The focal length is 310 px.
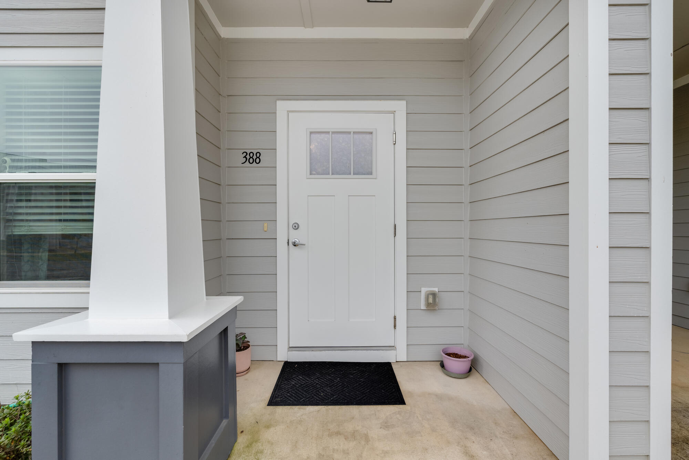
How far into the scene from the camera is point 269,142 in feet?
7.74

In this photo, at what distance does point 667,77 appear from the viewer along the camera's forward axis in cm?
122

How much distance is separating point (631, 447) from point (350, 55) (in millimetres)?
2669

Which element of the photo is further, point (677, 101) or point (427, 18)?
point (677, 101)

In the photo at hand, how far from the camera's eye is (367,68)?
2.36m

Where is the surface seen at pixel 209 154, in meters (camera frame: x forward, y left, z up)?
(2.13, 0.92, 0.51)

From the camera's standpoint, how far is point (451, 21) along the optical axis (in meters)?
2.28

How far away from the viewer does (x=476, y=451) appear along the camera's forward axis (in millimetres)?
1439

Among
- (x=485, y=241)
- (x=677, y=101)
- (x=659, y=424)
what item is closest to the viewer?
(x=659, y=424)

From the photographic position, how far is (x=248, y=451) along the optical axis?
4.68 feet

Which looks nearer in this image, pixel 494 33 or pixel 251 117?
pixel 494 33

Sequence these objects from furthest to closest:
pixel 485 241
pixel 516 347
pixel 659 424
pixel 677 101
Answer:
pixel 677 101
pixel 485 241
pixel 516 347
pixel 659 424

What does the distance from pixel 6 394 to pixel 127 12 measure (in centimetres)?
190

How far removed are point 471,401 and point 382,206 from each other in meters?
1.38

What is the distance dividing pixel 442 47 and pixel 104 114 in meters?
2.24

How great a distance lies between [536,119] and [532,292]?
34.4 inches

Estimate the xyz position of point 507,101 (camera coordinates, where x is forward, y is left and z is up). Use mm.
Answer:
(1819, -947, 747)

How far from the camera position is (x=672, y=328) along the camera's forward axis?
3189mm

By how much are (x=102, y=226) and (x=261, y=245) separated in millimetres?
1312

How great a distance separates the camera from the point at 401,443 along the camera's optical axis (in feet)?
4.86

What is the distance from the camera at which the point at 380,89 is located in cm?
237

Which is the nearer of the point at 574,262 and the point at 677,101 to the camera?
the point at 574,262

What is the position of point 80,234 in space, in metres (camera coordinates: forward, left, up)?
(1.59, 1.34, -0.02)
